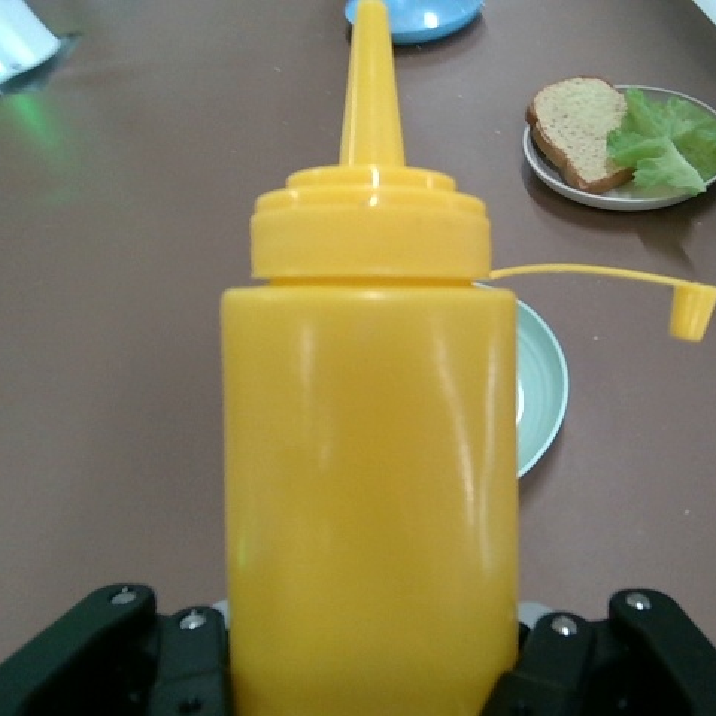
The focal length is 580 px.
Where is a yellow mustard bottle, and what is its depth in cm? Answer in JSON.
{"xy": [370, 373], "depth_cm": 7.9}
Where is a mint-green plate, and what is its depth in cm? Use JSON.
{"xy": [542, 366], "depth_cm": 42.2}
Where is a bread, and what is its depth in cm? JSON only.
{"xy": [572, 115], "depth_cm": 57.1}
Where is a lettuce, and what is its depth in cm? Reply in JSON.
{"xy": [674, 145], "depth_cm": 51.7}
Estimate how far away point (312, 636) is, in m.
0.08
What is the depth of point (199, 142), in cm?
69.6
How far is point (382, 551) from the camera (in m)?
0.08
